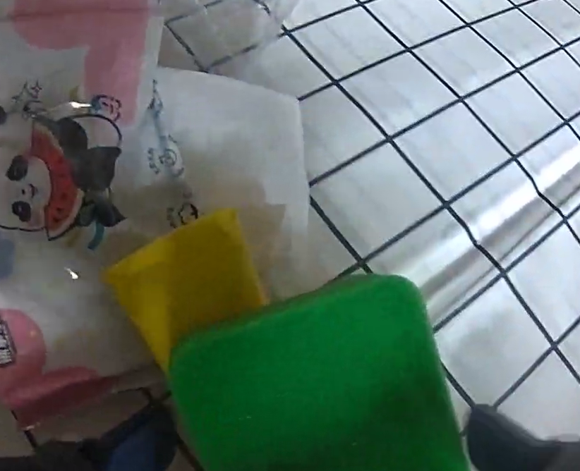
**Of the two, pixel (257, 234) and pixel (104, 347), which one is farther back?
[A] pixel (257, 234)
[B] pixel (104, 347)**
A

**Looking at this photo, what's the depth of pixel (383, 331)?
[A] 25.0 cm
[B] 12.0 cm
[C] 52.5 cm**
B

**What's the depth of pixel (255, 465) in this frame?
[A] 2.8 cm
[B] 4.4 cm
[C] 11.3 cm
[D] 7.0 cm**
C

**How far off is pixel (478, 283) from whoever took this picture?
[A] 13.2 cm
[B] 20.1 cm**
B

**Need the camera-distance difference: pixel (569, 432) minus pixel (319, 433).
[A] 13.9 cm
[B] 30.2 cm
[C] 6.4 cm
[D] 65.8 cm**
C

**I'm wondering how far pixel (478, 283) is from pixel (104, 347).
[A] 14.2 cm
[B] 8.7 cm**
A

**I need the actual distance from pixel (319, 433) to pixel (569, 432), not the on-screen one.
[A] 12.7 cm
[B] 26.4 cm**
A

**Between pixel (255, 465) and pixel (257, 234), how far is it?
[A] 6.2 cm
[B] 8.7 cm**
B

